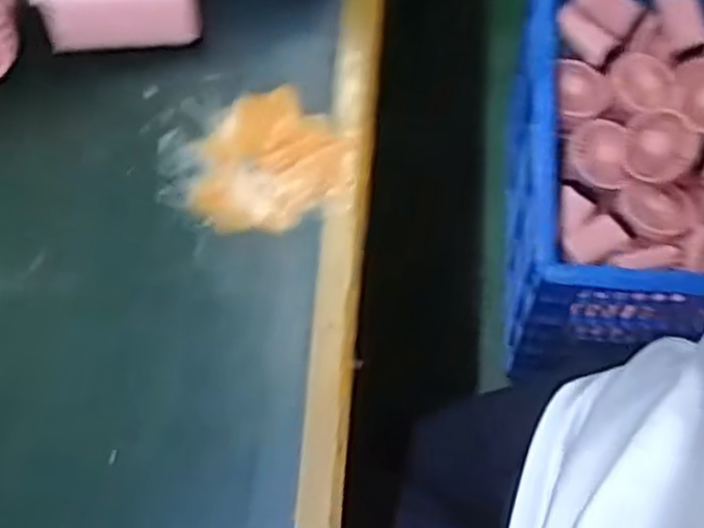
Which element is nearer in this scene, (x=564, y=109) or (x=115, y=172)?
(x=115, y=172)

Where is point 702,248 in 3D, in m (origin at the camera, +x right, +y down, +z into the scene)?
(0.397, -0.017, 0.886)

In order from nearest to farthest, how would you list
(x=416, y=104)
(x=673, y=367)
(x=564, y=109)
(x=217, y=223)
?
(x=217, y=223)
(x=673, y=367)
(x=564, y=109)
(x=416, y=104)

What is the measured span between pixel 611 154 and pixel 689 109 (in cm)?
11.6

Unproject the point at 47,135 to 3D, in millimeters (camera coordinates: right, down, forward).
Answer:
(-170, -72, 464)

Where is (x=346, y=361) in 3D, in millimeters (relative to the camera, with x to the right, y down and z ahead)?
(-2, 49, 404)

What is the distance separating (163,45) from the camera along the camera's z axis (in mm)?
468

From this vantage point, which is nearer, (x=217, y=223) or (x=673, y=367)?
(x=217, y=223)

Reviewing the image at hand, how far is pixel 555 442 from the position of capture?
497 millimetres

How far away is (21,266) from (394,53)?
749 mm

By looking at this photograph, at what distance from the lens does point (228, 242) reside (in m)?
0.432

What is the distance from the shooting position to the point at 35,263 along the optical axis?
439 mm

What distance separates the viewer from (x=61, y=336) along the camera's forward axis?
1.395ft

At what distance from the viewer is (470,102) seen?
112.1 centimetres

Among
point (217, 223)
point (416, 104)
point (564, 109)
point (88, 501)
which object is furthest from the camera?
point (416, 104)

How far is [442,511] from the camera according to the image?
537mm

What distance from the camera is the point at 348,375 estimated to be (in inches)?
15.75

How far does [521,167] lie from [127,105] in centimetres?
61.0

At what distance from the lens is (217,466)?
0.393 metres

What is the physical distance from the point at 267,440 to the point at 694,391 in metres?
0.231

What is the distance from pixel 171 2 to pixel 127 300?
16.5 centimetres

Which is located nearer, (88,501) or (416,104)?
(88,501)

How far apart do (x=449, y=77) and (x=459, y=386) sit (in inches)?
16.94
